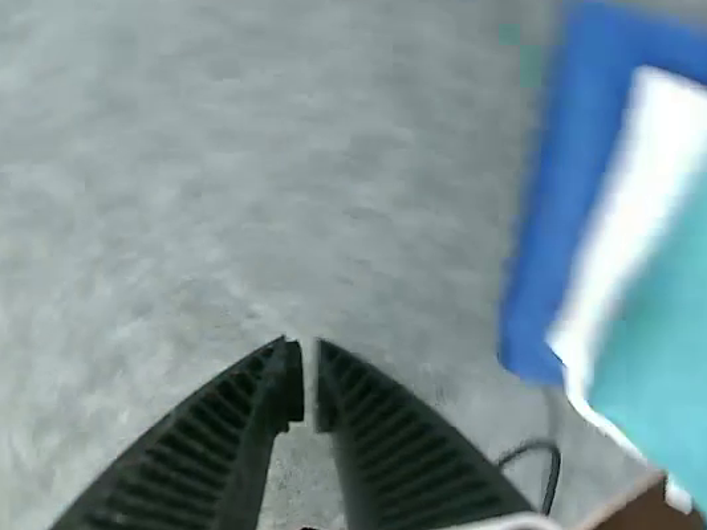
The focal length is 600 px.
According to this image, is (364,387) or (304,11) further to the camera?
(304,11)

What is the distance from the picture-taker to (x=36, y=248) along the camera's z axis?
0.265m

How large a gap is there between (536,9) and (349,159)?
0.093 m

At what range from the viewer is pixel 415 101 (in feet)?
0.810

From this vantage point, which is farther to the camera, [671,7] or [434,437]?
[671,7]

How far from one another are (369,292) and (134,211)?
0.108 m

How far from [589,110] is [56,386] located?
258 millimetres

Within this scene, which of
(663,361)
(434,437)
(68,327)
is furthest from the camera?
(68,327)

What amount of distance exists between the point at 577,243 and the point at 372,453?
0.165 meters

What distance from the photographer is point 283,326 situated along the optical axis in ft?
0.873

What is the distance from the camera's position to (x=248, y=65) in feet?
0.812

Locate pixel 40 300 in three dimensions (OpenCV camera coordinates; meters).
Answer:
(-0.140, 0.016, 0.269)

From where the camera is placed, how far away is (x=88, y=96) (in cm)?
25.3

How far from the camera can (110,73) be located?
251 mm

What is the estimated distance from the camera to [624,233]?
229mm

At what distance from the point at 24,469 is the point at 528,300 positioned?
0.247 metres

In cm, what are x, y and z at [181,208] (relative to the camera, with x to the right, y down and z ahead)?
(-7.4, -2.4, 25.9)

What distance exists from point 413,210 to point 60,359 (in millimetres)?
174

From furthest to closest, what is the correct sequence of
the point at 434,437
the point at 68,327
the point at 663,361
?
the point at 68,327 > the point at 663,361 > the point at 434,437

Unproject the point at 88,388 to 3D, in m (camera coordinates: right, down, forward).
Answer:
(-0.122, 0.057, 0.276)

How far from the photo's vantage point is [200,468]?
93 mm

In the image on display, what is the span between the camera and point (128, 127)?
0.834ft
